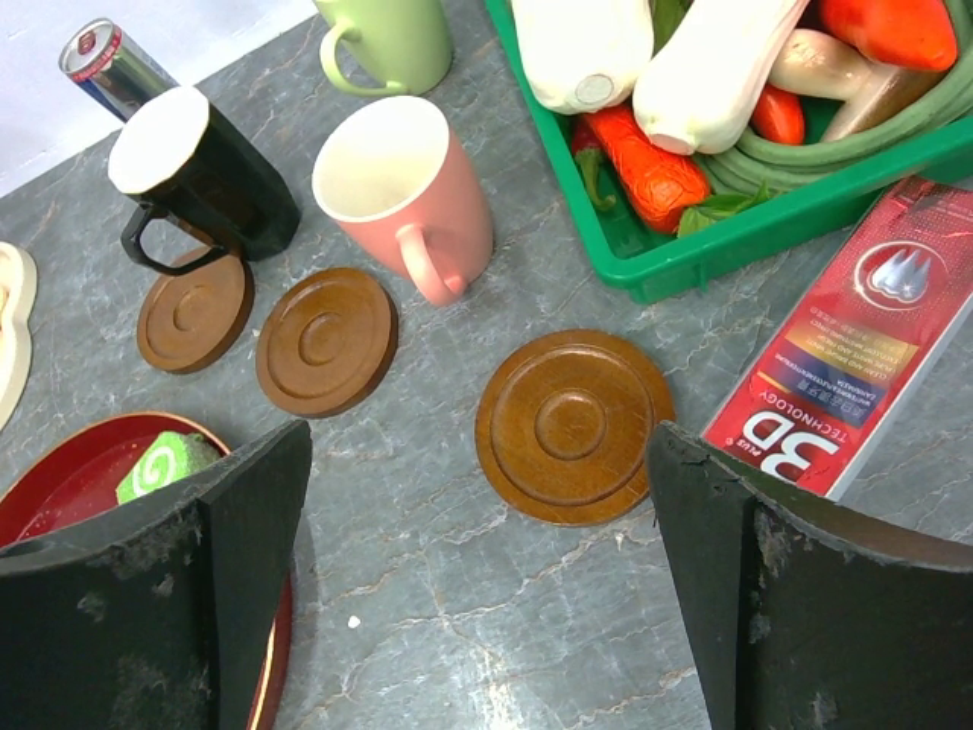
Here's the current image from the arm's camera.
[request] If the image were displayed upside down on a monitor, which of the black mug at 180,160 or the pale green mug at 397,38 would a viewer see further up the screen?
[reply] the black mug
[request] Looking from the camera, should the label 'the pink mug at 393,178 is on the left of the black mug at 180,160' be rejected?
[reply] yes
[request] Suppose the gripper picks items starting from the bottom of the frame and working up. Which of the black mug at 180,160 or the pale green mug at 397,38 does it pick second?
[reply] the pale green mug
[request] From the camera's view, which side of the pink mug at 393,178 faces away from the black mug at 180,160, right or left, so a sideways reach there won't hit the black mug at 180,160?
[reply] right
